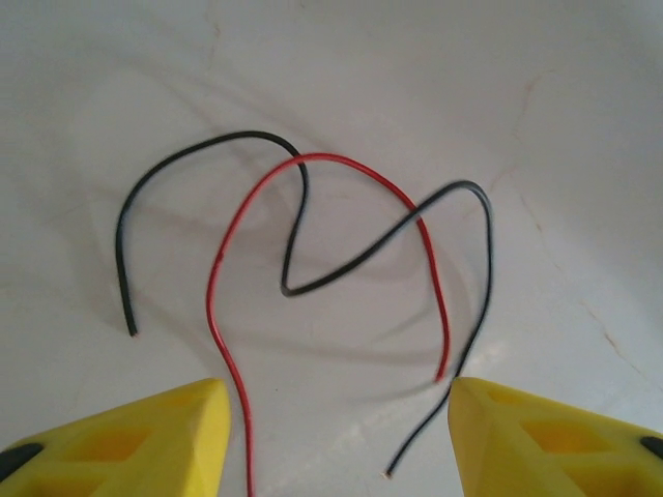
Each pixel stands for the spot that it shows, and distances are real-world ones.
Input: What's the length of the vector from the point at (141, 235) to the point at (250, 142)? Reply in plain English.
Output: As the crow flies, the point at (141, 235) to the point at (250, 142) is 2.5 inches.
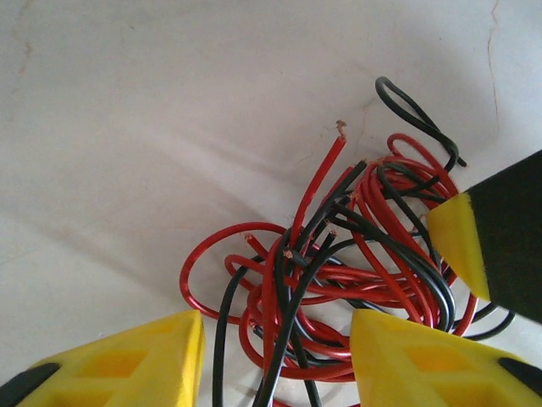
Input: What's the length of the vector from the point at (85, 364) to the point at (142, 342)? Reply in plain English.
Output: As the crow flies, the point at (85, 364) to the point at (142, 342) is 0.5 inches.
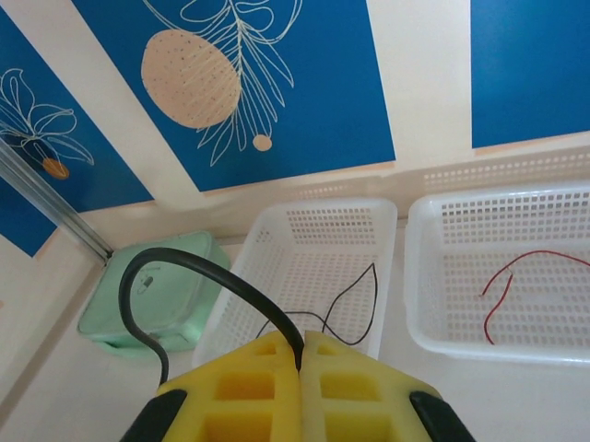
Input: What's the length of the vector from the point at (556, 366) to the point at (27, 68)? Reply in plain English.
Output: As the crow flies, the point at (556, 366) to the point at (27, 68) is 37.0 inches.
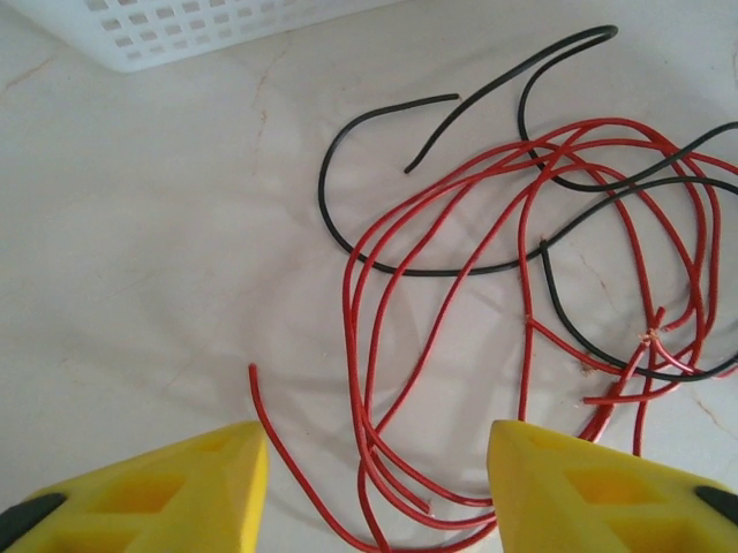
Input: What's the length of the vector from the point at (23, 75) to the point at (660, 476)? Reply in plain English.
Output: As the crow flies, the point at (23, 75) to the point at (660, 476) is 11.3 inches.
